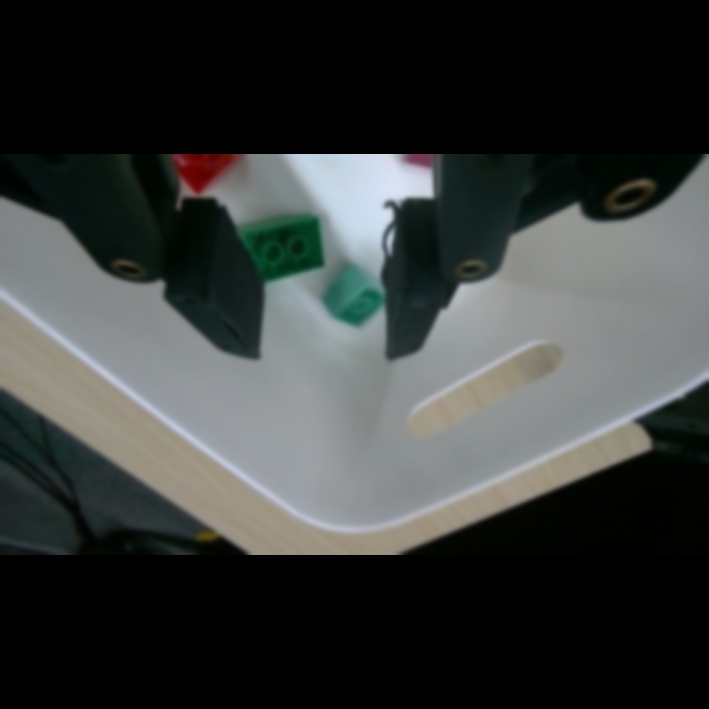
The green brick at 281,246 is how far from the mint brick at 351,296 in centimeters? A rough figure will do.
Straight-line distance, the mint brick at 351,296 to the green brick at 281,246: 5cm.
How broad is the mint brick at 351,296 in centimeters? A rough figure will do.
To fit around the mint brick at 351,296, the fingers should spread 4cm.
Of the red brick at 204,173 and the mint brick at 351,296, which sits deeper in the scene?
In terms of distance to the camera, between the red brick at 204,173 and the mint brick at 351,296 the larger belongs to the mint brick.
